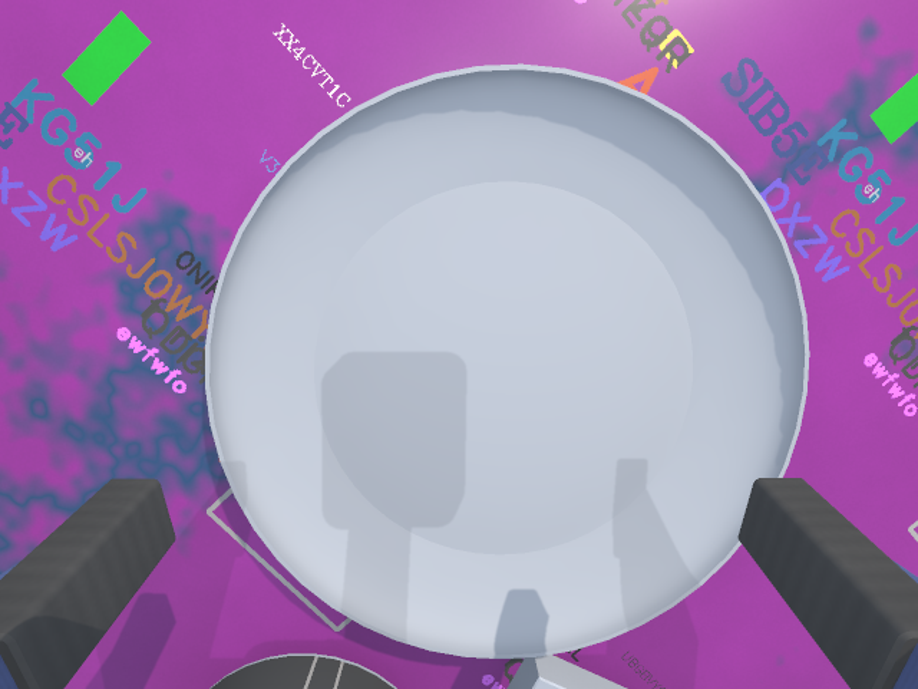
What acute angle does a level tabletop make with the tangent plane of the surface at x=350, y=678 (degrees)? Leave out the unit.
90

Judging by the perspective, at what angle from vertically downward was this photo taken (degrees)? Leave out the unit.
8

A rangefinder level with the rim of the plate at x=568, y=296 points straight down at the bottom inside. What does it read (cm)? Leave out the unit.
1.3

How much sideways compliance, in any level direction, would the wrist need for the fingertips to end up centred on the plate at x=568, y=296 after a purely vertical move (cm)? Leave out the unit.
1.9

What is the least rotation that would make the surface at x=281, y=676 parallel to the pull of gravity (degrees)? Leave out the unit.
0

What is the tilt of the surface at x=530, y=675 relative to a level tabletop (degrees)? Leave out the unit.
90

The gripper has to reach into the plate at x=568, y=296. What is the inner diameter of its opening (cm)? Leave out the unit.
16.3

